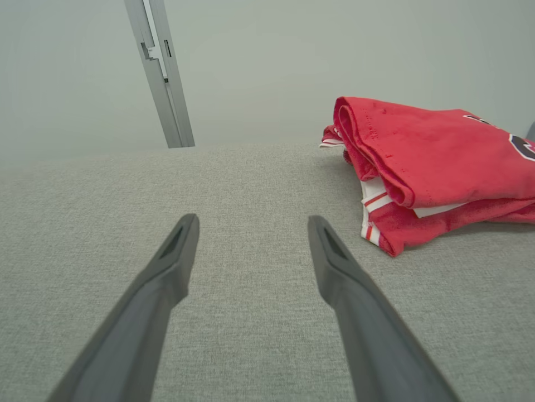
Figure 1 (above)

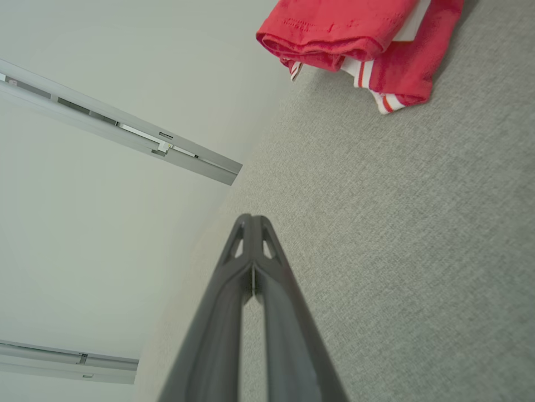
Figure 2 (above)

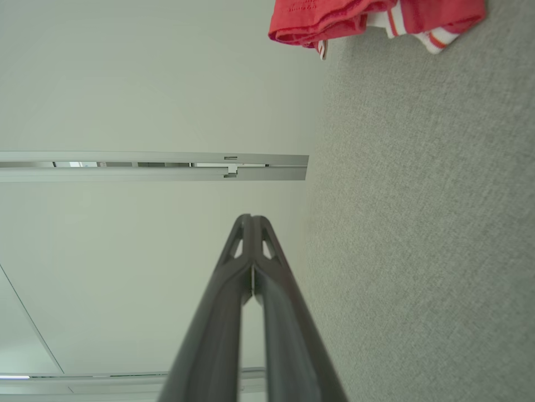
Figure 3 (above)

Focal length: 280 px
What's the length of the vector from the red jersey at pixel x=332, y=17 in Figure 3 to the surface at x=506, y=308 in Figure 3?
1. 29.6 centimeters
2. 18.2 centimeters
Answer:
2
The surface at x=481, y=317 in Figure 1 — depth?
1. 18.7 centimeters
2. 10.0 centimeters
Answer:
1
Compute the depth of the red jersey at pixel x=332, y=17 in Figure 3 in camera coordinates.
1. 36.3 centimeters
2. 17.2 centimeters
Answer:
2
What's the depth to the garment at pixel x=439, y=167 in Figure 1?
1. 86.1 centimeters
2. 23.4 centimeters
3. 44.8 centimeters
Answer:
2
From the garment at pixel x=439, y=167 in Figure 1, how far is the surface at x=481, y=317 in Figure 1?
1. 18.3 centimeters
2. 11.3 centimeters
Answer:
2
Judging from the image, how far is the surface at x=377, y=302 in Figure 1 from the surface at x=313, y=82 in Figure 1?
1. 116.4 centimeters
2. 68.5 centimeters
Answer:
2
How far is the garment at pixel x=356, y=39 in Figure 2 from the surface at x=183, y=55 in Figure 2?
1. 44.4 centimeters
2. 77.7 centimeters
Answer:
1
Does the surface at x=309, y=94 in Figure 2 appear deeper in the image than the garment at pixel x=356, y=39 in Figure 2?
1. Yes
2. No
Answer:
1
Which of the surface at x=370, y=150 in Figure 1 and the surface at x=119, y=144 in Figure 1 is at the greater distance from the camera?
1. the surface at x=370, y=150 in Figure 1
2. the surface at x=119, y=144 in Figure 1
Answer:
2
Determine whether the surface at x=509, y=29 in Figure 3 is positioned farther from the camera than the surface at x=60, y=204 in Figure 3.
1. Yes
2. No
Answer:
2
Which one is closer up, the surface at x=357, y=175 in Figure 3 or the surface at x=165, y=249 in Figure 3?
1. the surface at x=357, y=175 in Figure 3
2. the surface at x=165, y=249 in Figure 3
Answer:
1
